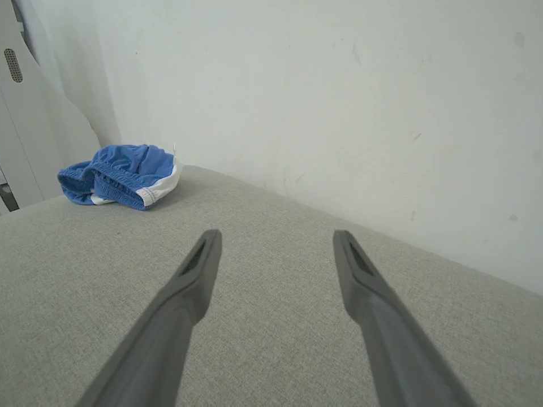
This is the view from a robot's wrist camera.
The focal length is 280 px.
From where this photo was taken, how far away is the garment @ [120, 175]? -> 40 centimetres
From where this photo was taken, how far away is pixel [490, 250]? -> 40 centimetres
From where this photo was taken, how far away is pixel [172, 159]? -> 45 centimetres
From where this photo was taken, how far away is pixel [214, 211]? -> 41 centimetres
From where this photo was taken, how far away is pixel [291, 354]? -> 21 centimetres
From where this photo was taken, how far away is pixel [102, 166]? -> 40 centimetres
